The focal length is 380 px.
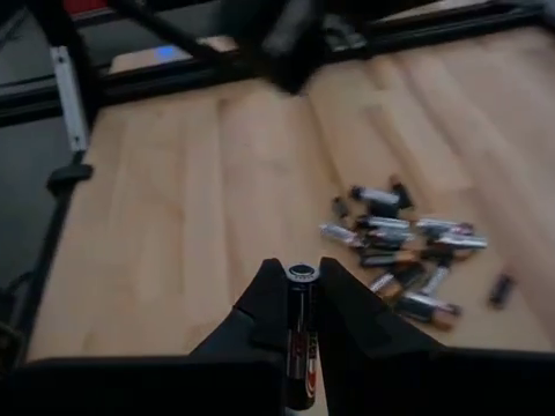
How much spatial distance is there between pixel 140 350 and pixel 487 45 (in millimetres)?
643

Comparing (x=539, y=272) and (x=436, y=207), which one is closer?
(x=539, y=272)

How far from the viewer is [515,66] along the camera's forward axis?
21.82 inches

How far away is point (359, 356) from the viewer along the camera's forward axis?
62mm

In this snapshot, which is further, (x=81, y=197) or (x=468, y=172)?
(x=81, y=197)

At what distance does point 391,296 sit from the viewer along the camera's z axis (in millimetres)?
329

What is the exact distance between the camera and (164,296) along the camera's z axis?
1.176 feet

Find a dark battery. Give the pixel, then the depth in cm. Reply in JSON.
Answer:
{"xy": [298, 329], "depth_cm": 9.7}

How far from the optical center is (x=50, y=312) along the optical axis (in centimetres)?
35.7

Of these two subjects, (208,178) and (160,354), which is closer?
(160,354)

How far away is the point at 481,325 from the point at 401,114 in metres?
0.29

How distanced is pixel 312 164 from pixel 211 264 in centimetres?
17.5

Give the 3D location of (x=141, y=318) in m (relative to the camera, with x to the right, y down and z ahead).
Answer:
(-0.127, 0.103, 0.344)

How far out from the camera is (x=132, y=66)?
2.185 feet

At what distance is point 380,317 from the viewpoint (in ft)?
0.23

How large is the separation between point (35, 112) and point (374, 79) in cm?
53.7

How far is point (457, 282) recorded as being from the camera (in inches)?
13.44

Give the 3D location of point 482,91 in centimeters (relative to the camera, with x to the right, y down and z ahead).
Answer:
(27.5, -15.6, 52.1)
